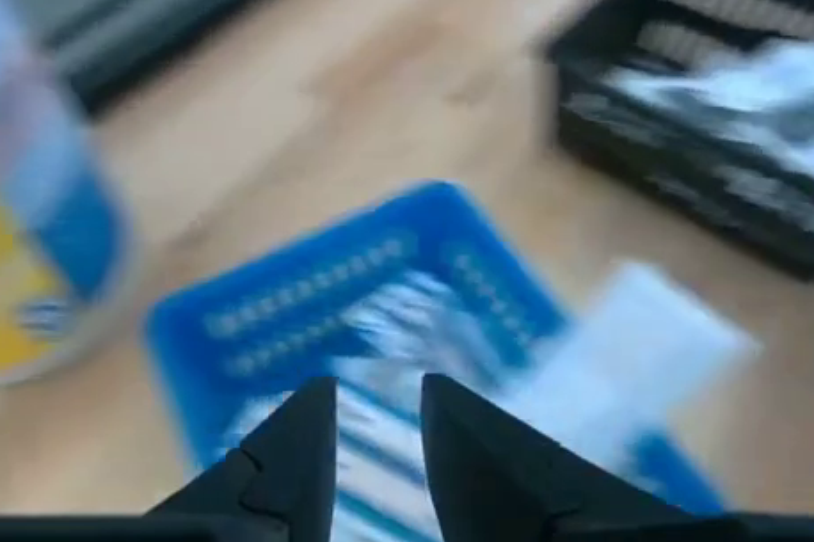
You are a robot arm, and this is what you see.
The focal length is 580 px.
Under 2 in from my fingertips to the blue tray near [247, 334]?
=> Nope.
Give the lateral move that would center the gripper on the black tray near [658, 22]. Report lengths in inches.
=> About 6 in to the right, I think.
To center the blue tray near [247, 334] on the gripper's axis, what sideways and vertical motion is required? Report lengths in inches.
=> Move the gripper 2 in to the left and 1 in down.
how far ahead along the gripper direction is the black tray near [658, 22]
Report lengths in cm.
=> 22 cm from the fingertips.
